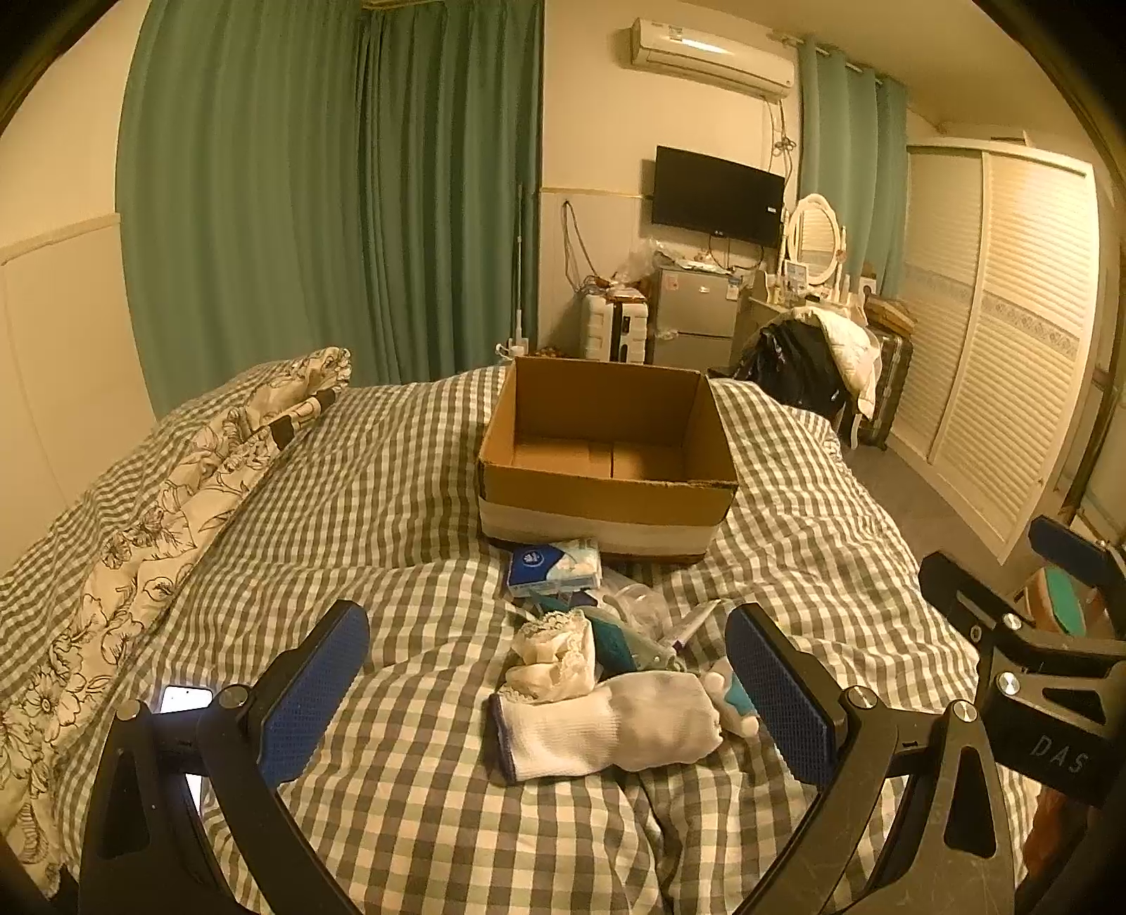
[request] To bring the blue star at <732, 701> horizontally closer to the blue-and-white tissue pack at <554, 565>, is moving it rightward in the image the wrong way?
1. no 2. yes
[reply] 2. yes
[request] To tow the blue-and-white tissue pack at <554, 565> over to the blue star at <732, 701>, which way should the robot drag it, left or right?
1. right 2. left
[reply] 1. right
